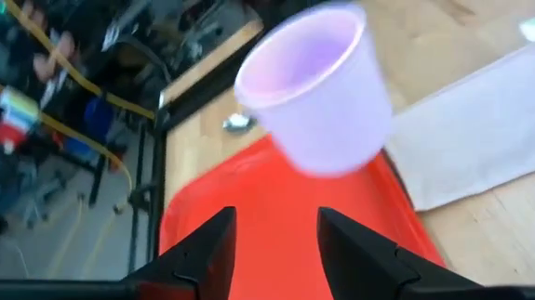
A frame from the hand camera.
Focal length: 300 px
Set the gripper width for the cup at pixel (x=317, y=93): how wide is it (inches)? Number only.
3.4
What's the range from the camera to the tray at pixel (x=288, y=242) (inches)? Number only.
14.4
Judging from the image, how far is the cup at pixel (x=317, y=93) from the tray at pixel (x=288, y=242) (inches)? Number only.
9.3
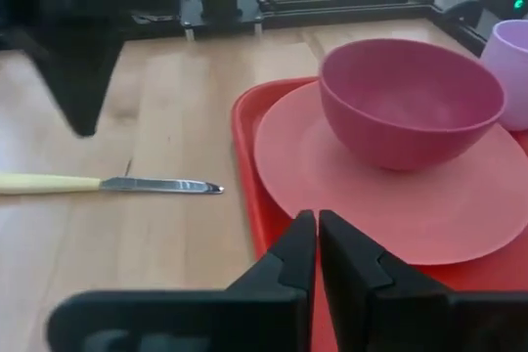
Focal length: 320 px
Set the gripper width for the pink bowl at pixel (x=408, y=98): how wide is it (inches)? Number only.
5.5
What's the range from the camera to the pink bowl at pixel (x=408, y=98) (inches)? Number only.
12.4
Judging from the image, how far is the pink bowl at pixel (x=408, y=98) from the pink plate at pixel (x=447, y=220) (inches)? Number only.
5.0
